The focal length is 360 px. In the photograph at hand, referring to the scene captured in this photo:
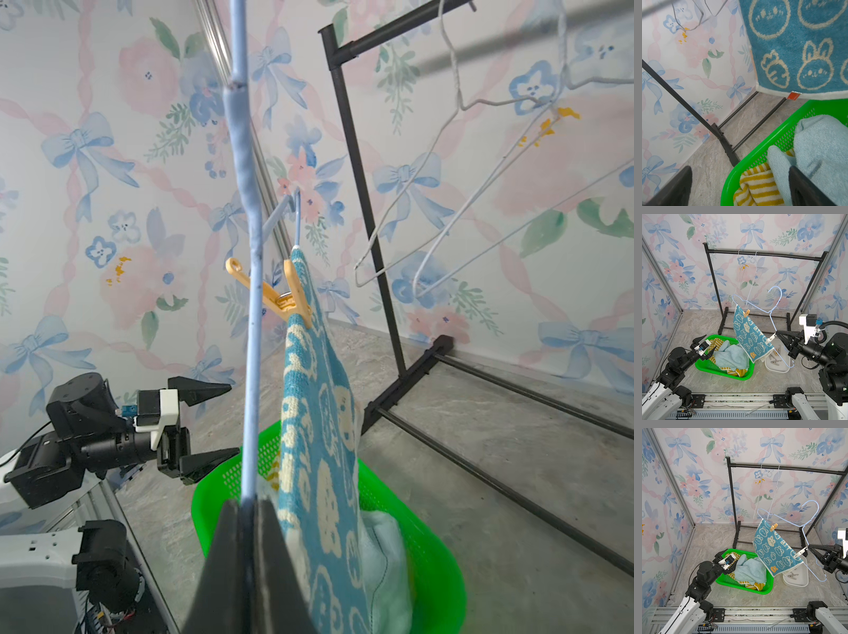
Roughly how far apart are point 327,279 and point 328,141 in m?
0.355

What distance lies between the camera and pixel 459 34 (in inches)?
22.51

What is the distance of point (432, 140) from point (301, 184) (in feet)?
1.123

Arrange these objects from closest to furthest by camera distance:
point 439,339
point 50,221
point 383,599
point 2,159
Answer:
point 383,599
point 2,159
point 50,221
point 439,339

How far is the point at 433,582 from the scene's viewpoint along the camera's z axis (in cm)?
45.1

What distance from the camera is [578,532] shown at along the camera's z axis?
51.2 centimetres

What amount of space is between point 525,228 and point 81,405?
0.715 metres

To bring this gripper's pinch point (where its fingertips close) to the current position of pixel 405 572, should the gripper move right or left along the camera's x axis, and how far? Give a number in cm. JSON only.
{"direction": "right", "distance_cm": 11.8}

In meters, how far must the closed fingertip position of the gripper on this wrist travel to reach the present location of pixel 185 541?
0.670

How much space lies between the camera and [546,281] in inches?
26.84

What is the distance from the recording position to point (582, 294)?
661 mm

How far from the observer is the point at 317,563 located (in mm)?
115

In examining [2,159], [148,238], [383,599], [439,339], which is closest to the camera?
[383,599]

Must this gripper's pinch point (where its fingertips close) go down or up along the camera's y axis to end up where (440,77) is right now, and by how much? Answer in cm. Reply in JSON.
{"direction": "up", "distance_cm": 40.9}

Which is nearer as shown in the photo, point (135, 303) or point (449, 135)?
point (449, 135)

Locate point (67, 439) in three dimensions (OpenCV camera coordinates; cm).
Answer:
(-30.5, 14.0, 39.0)

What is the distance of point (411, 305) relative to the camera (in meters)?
0.897

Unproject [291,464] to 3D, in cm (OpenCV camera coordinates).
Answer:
(-0.9, 4.5, 11.6)

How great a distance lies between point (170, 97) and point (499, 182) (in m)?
0.689

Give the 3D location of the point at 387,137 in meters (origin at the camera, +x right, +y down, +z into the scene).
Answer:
(0.129, -0.324, 0.719)

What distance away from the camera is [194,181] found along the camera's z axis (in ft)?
2.758

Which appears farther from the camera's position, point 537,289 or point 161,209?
point 161,209

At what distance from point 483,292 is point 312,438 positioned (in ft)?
2.339

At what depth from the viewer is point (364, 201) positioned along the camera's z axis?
61.3 cm

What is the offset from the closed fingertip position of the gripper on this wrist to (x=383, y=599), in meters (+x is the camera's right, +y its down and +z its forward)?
(0.091, 0.260, 0.343)

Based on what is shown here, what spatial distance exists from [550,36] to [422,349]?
548mm

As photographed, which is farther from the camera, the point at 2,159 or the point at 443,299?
the point at 443,299
